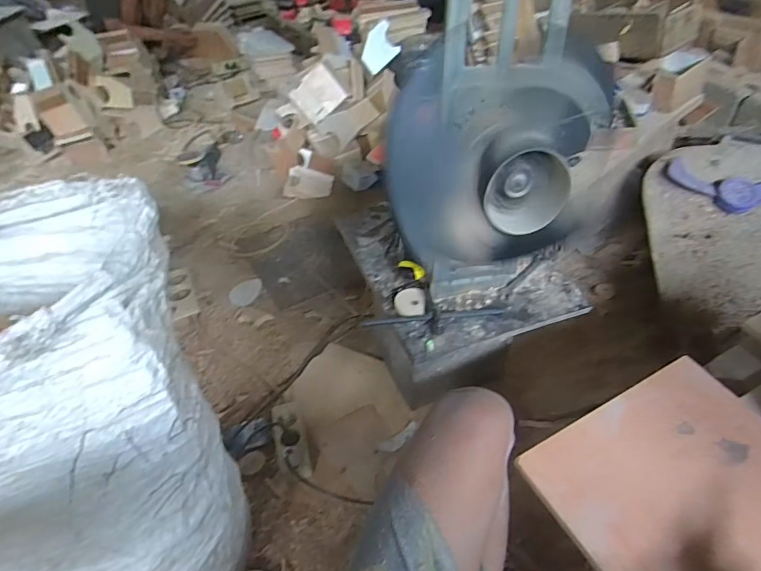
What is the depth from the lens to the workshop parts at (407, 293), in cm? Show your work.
Edge pixels: (410, 260), (408, 318)
True size across the line of sight ~ 9.2 cm
Size in the image = sqrt((410 - 408)**2 + (318 - 260)**2) = 58 px
Focal length ~ 470 px
Distance from the camera = focal length * true size / size in the image = 470 * 9.2 / 58 = 74.6 cm
